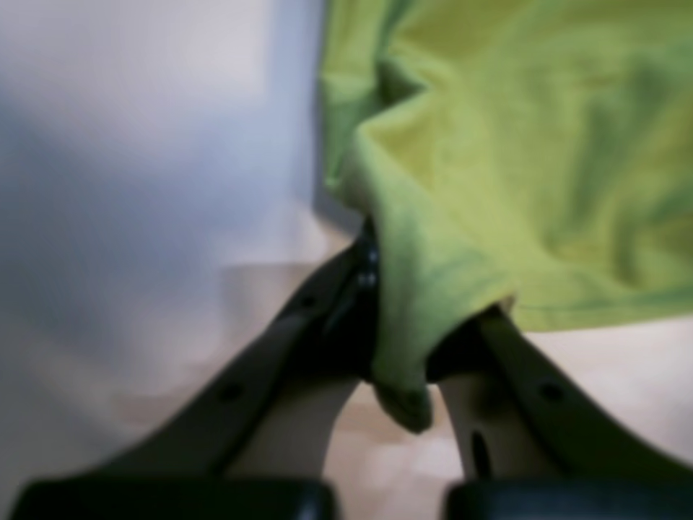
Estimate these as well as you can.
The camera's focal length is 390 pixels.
Question: How far away does the spot at pixel (491, 149) sit from the point where this was shot, in mm? Roughly is fine. Write numbers in words.
Answer: One hundred forty-three millimetres.

Question: depth from camera for the t-shirt at pixel (575, 145)
Measure in mm. Roughly is fine. Write numbers in words. If it isn't there, say 'absent'.
Answer: One hundred thirty-eight millimetres.

Question: Depth estimate for the spot at pixel (279, 65), please. Measure in mm. Roughly is fine. Write numbers in words.
Answer: One hundred seventy-one millimetres.

